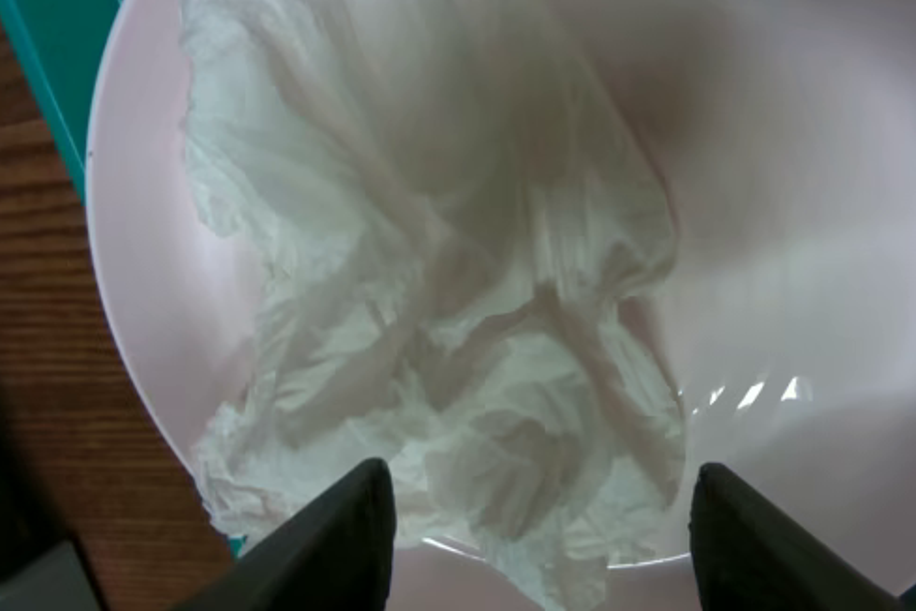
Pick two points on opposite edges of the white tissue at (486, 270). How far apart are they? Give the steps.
Actual size ~ 8.4 cm
Endpoints: (267, 276), (669, 265)
Apparent size = sqrt((669 - 267)**2 + (276 - 265)**2) = 402 px
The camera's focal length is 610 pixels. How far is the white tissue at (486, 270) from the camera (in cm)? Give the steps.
Depth = focal length * actual size / apparent size = 610 * 8.4 / 402 = 12.7 cm
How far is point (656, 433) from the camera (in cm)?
13.0
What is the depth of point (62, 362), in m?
0.176
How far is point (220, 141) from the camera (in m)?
0.111
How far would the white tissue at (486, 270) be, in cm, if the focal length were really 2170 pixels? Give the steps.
Depth = focal length * actual size / apparent size = 2170 * 8.4 / 402 = 45.3 cm
